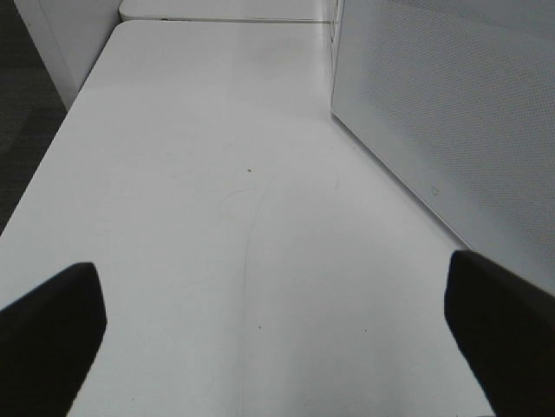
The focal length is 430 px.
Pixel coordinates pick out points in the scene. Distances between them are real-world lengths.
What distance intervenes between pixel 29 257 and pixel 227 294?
7.93 inches

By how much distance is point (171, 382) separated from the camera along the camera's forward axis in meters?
0.347

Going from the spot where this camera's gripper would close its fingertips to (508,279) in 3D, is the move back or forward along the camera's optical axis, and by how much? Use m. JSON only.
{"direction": "back", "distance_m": 0.021}

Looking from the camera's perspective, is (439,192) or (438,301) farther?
(439,192)

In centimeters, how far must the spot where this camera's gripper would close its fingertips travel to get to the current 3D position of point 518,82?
27.1

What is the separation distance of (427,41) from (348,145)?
179mm

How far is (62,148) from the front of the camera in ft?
1.715

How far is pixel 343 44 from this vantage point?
469 mm

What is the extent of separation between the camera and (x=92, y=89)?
598 mm

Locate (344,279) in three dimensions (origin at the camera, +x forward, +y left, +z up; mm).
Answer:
(405, -65, -85)

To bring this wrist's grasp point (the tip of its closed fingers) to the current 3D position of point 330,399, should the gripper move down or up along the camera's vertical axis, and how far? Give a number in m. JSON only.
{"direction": "down", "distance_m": 0.132}

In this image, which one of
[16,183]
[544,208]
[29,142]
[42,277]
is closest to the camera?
[544,208]

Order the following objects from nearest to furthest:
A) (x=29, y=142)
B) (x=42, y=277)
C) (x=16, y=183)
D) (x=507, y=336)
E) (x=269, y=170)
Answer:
(x=507, y=336) < (x=42, y=277) < (x=269, y=170) < (x=16, y=183) < (x=29, y=142)

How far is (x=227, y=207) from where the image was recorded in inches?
18.21

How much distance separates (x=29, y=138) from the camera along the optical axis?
4.868 ft

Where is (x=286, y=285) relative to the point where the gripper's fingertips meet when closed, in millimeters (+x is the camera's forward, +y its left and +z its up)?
(280, -10, -58)

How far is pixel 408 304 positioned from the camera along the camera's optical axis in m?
0.389

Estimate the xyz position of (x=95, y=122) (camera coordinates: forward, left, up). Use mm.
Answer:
(553, 231, 86)

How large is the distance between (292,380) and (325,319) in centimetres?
6.0

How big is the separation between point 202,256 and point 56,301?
1.075 ft

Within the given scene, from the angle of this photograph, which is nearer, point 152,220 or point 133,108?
point 152,220

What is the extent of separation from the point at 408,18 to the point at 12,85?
1759 mm

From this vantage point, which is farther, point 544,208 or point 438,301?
point 438,301

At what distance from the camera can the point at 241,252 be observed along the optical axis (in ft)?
1.395

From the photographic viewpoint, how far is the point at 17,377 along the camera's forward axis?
8.4 centimetres

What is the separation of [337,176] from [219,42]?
0.325 meters

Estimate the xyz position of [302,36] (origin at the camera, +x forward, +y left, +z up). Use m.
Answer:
(0.679, -0.042, 0.241)
